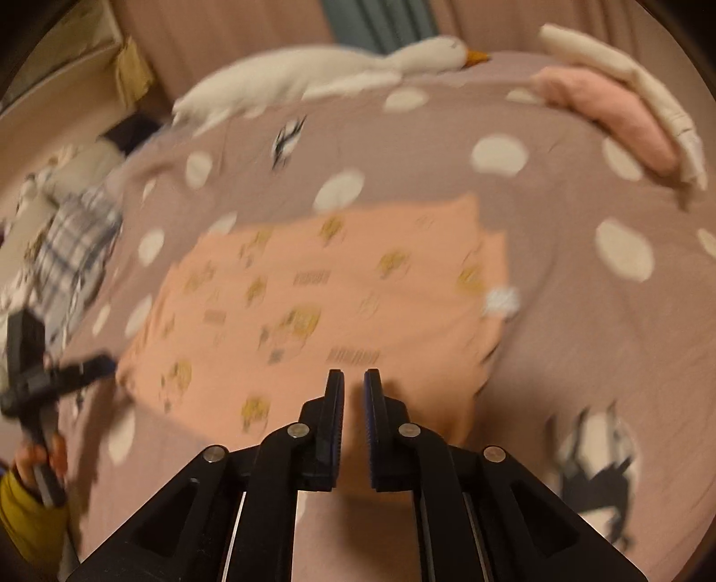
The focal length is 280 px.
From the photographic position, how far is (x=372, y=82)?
0.414 metres

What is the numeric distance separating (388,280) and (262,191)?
0.291 meters

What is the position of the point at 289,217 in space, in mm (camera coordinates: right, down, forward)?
(-84, -111, 323)

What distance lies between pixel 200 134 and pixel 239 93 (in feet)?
0.413

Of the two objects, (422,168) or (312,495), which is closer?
(312,495)

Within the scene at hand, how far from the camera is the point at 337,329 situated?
0.190 metres

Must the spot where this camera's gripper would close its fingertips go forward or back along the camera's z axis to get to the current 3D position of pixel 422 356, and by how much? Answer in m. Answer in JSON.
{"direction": "forward", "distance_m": 0.026}

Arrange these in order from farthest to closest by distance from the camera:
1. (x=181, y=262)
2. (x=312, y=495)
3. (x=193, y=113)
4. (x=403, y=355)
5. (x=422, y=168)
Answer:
(x=193, y=113)
(x=181, y=262)
(x=422, y=168)
(x=403, y=355)
(x=312, y=495)

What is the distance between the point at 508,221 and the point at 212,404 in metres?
0.282

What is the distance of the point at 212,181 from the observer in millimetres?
421

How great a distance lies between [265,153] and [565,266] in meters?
0.460

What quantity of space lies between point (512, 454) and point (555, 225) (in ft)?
0.615

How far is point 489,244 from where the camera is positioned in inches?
7.68

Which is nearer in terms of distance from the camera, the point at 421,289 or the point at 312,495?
the point at 312,495

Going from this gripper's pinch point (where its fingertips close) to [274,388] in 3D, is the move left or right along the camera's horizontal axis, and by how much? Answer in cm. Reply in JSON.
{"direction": "left", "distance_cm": 5.7}

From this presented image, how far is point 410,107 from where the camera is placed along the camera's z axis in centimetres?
30.5

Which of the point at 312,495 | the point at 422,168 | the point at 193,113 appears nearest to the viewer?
the point at 312,495

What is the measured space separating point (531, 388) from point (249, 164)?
19.80 inches

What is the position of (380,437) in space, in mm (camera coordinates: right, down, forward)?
(7, 39, 76)

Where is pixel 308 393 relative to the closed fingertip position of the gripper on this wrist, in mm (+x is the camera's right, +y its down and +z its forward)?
(-32, 17, 36)

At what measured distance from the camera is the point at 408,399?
5.51 inches

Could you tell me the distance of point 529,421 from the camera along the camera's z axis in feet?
0.377

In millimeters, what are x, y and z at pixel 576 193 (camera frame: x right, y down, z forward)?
(220, -115, 195)

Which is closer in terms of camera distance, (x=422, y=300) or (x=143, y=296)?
(x=422, y=300)

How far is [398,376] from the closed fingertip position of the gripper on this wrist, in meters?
0.031

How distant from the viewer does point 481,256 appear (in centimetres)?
19.1

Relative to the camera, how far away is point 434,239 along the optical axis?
0.214 metres
